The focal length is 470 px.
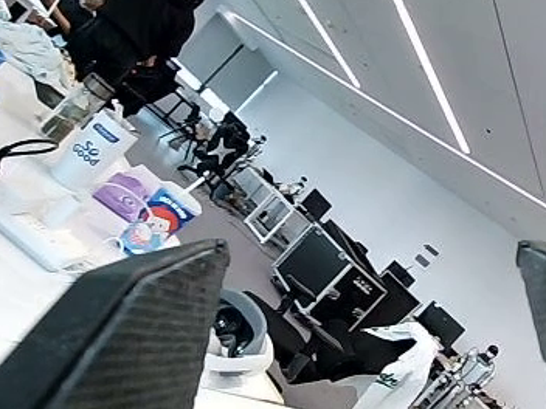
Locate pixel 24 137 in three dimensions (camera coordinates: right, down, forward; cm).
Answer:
(-50.6, -13.8, 111.5)

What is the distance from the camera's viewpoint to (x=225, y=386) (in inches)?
30.91

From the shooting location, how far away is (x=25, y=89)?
1.44m

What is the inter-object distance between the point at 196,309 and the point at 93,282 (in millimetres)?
19

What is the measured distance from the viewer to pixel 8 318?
22.84 inches

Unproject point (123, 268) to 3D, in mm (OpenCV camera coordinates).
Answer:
(-22, 10, 77)

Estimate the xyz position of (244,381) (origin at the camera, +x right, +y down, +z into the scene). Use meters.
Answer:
(-0.048, 0.313, 0.840)

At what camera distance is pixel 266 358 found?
816 mm

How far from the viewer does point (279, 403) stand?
872 millimetres

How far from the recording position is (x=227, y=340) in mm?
862

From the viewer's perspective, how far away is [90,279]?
7.5 cm

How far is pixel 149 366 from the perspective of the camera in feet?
0.24

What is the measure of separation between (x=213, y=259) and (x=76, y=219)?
0.91 m

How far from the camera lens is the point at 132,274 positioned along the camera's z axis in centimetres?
7.3
